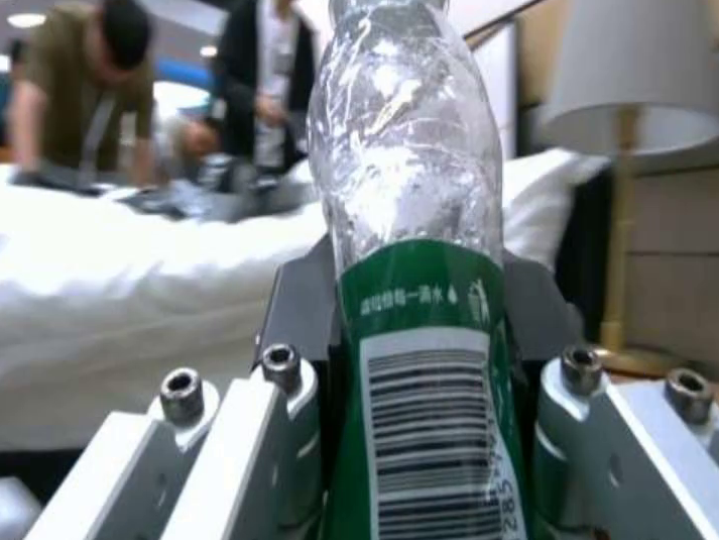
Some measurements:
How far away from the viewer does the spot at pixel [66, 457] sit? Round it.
62 cm
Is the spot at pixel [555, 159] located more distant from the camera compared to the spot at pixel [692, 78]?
Yes
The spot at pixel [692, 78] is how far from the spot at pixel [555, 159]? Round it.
33 cm
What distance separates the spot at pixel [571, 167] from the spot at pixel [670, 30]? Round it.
31 cm
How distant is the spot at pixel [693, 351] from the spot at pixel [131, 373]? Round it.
97 cm
